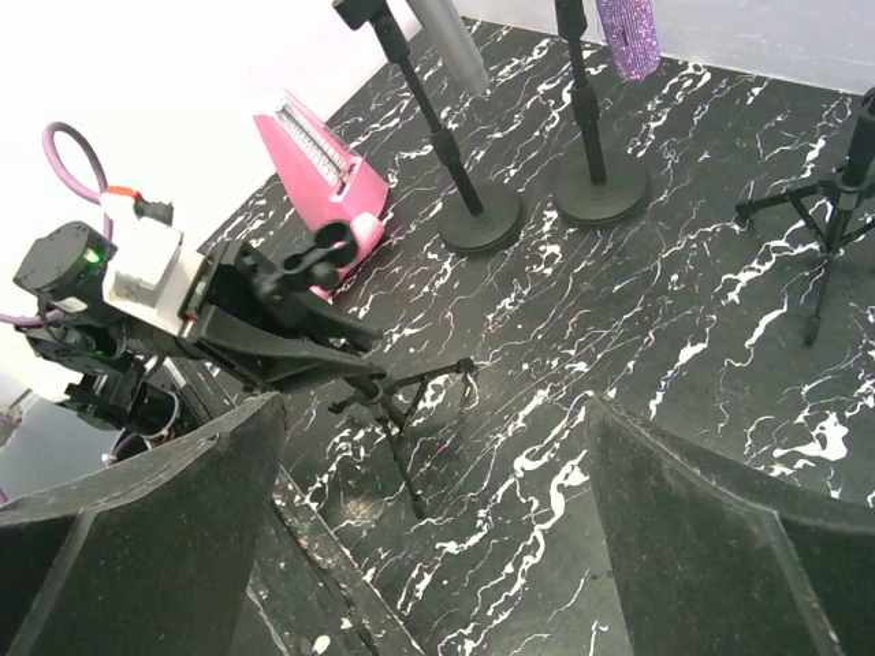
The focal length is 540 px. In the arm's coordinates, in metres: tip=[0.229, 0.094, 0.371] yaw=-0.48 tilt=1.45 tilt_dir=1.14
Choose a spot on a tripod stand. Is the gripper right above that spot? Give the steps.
Tripod stand: at (845, 187)
Going straight down, the gripper lands at: (598, 584)
Offset right in the picture ≈ 0.241 m
Offset up in the picture ≈ 0.252 m
Picture right, in the arm's axes = (cos(yaw), sin(yaw)) = (cos(-0.48), sin(-0.48)) = (0.887, -0.462)
Picture up, in the arm's axes = (-sin(yaw), cos(yaw)) = (0.462, 0.887)
Move = offset right * picture right + offset up * picture up = 0.241 * (0.887, -0.462) + 0.252 * (0.462, 0.887) = (0.330, 0.112) m
Target = tip + move = (0.229, 0.094) + (0.330, 0.112) = (0.559, 0.206) m
Distance to move = sqrt(0.330^2 + 0.112^2) = 0.348 m
Lined up (within 0.02 m)? 0.348 >= 0.02, so no
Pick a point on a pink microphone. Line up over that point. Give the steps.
Pink microphone: at (626, 19)
Going straight down, the gripper lands at: (598, 584)
Offset right in the picture ≈ 0.111 m
Offset up in the picture ≈ 0.371 m
Picture right, in the arm's axes = (cos(yaw), sin(yaw)) = (cos(-0.48), sin(-0.48)) = (0.887, -0.462)
Picture up, in the arm's axes = (-sin(yaw), cos(yaw)) = (0.462, 0.887)
Move = offset right * picture right + offset up * picture up = 0.111 * (0.887, -0.462) + 0.371 * (0.462, 0.887) = (0.270, 0.278) m
Target = tip + move = (0.229, 0.094) + (0.270, 0.278) = (0.499, 0.372) m
Distance to move = sqrt(0.270^2 + 0.278^2) = 0.388 m
Lined up to begin with (within 0.02 m)? 0.388 >= 0.02, so no
